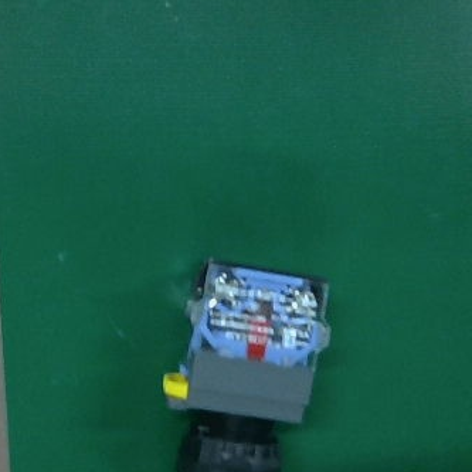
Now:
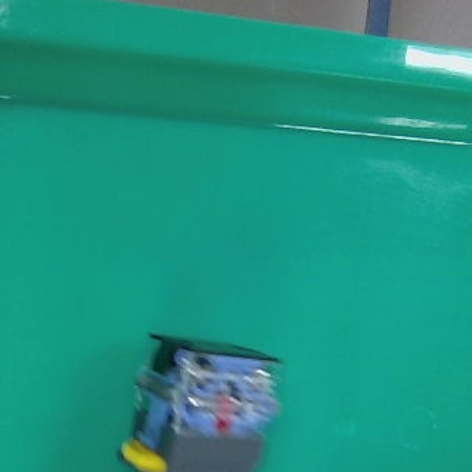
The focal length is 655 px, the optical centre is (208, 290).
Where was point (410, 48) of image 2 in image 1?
out of view
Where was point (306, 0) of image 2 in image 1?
out of view
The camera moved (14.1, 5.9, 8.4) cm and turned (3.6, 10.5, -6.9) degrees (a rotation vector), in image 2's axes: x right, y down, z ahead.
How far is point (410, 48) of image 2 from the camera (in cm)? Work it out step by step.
In image 1: out of view, so can't triangulate
Depth by eye ≈ 20.1 cm
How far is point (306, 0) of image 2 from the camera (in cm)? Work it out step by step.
In image 1: out of view, so can't triangulate
Depth by eye ≈ 23.2 cm
